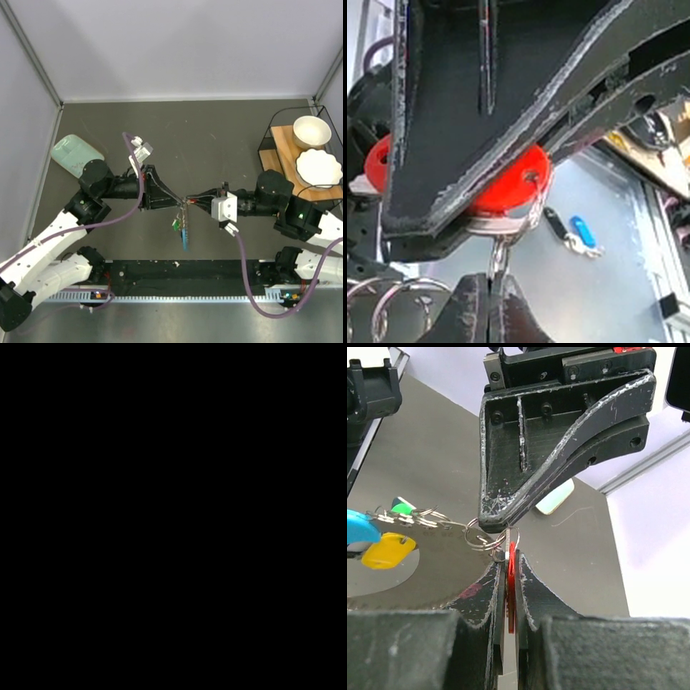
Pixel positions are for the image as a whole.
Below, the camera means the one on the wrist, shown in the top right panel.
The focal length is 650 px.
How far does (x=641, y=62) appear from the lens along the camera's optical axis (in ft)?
0.589

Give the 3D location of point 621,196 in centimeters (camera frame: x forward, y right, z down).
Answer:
(96.3, 15.0, 3.7)

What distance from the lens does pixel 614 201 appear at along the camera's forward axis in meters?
0.935

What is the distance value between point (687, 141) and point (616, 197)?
112.95 inches

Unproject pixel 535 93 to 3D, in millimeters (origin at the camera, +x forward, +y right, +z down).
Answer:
(161, 4, -19)

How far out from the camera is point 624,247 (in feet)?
2.870

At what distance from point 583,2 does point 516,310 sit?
9.7 cm

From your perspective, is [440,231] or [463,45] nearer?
[440,231]

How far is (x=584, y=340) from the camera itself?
69.4cm

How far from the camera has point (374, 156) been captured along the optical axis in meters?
0.168

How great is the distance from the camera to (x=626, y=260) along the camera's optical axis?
0.860 metres

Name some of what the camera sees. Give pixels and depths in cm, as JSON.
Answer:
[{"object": "red key", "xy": [513, 181], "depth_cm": 15.2}]

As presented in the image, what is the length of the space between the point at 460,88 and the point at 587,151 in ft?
2.669

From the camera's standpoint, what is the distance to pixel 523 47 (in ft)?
0.566

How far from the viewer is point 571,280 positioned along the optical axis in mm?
741

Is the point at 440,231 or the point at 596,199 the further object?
the point at 596,199

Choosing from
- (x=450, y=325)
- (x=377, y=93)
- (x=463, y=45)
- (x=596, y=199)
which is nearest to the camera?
(x=450, y=325)

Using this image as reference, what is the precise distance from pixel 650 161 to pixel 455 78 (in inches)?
35.38
